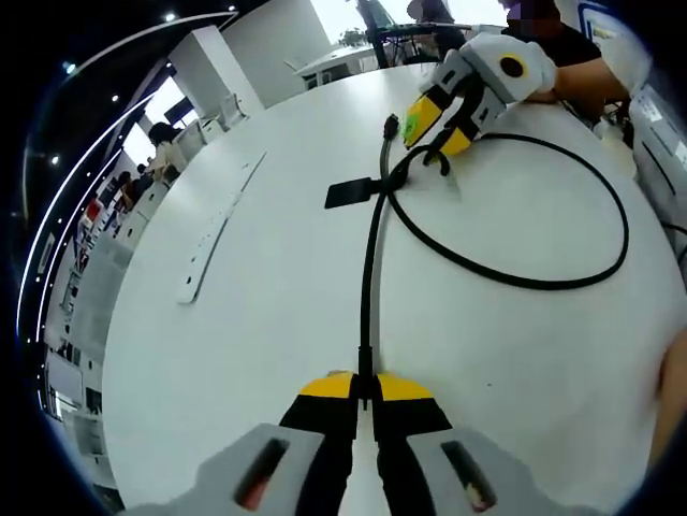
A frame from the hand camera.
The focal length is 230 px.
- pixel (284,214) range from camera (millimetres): 229
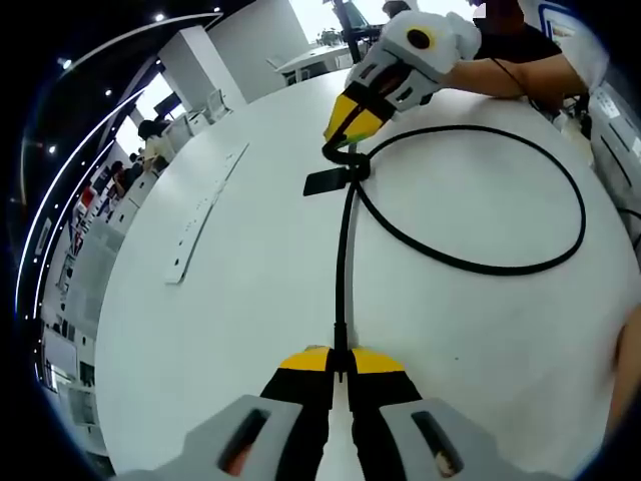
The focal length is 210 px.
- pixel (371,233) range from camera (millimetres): 165
